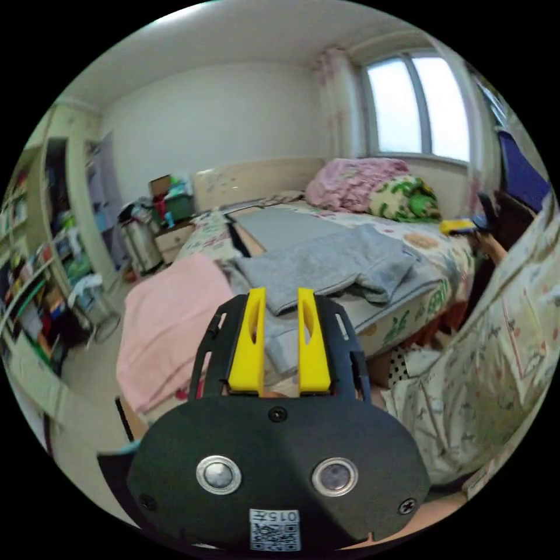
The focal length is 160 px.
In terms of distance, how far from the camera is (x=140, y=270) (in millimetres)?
2475

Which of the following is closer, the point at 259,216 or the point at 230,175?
the point at 259,216

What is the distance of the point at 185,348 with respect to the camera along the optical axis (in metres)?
0.342

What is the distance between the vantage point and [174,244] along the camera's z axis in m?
2.341

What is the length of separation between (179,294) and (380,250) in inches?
35.88

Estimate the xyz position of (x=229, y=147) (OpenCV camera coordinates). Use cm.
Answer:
(-103.2, -275.4, 247.5)

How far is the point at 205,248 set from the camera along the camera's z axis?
3.849ft

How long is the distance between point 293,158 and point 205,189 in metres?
1.930

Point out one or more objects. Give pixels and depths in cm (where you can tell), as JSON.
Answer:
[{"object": "soft gray fleece hoodie", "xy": [326, 262]}, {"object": "floral patterned cover", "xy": [431, 245]}, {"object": "pale pink blanket", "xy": [169, 326], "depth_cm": 37.2}]

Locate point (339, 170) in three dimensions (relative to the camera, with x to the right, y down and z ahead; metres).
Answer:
(0.828, -1.624, 1.896)

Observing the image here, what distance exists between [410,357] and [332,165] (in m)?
2.560

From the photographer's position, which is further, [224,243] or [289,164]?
[289,164]

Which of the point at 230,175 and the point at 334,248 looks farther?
the point at 230,175

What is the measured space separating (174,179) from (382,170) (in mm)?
3315

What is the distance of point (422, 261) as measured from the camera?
624 mm

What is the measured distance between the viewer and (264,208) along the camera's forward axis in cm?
232.1

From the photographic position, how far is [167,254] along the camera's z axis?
2.380 meters

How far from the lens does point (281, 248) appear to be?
34.44 inches
